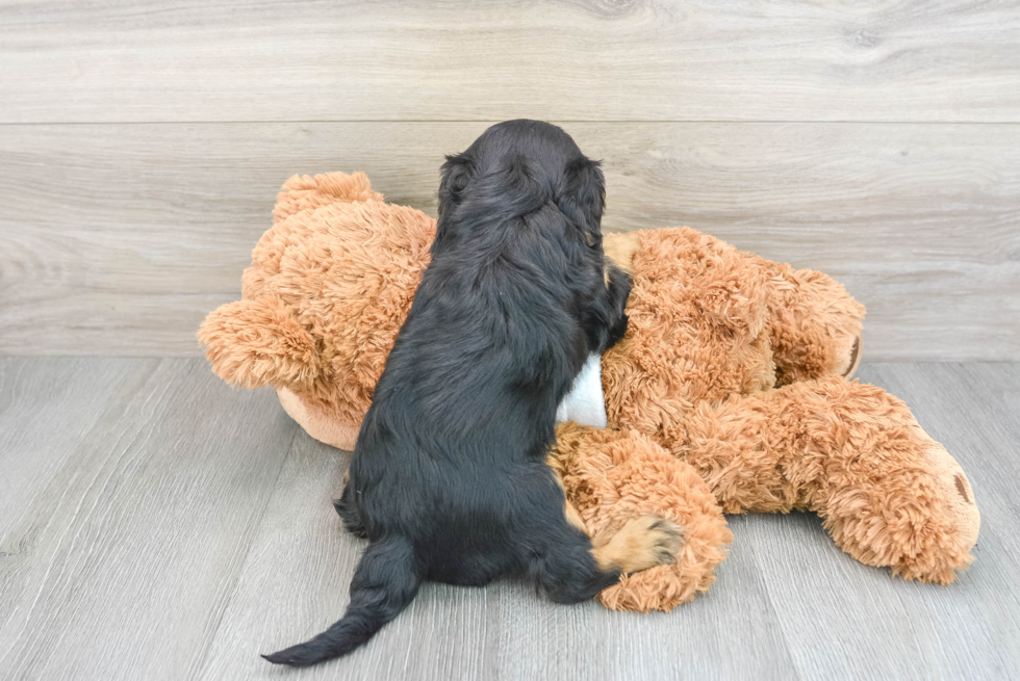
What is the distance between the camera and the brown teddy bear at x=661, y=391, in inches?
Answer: 25.9 inches.
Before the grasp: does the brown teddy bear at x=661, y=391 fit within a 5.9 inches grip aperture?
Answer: No.
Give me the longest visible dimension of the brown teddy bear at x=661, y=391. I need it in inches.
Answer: 19.0 inches.
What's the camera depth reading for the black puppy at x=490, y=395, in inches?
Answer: 23.2 inches.
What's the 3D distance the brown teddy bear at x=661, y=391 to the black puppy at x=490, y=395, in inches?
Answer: 5.0 inches.
